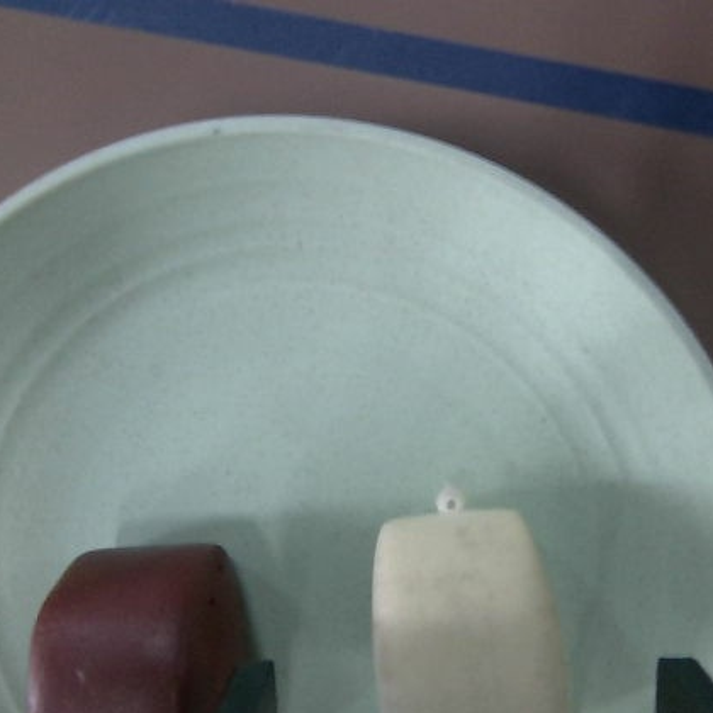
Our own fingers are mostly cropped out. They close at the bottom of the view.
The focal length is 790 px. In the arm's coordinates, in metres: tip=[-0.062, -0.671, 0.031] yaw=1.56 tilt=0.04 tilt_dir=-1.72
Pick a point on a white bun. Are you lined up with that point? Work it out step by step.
White bun: pixel (465, 652)
Where the gripper would land: (462, 691)
Offset right in the image: about 0.001 m
Offset up in the image: about 0.013 m
Image right, in the arm's axes = (cos(yaw), sin(yaw)) = (cos(1.56), sin(1.56)) = (0.011, 1.000)
Image up, in the arm's axes = (-sin(yaw), cos(yaw)) = (-1.000, 0.011)
Move = offset right * image right + offset up * image up = 0.001 * (0.011, 1.000) + 0.013 * (-1.000, 0.011) = (-0.013, 0.001) m
Target = tip + move = (-0.062, -0.671) + (-0.013, 0.001) = (-0.075, -0.670) m
Length of the move = sqrt((-0.013)^2 + 0.001^2) = 0.013 m
Lined up (within 0.02 m)? 0.013 < 0.02, so yes
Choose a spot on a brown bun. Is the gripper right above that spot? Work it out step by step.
Brown bun: pixel (134, 652)
Where the gripper would land: (462, 691)
Offset right in the image: about -0.063 m
Offset up in the image: about 0.012 m
Image right, in the arm's axes = (cos(yaw), sin(yaw)) = (cos(1.56), sin(1.56)) = (0.011, 1.000)
Image up, in the arm's axes = (-sin(yaw), cos(yaw)) = (-1.000, 0.011)
Move = offset right * image right + offset up * image up = -0.063 * (0.011, 1.000) + 0.012 * (-1.000, 0.011) = (-0.013, -0.063) m
Target = tip + move = (-0.062, -0.671) + (-0.013, -0.063) = (-0.075, -0.734) m
Length of the move = sqrt((-0.013)^2 + (-0.063)^2) = 0.064 m
Lined up (within 0.02 m)? 0.064 >= 0.02, so no
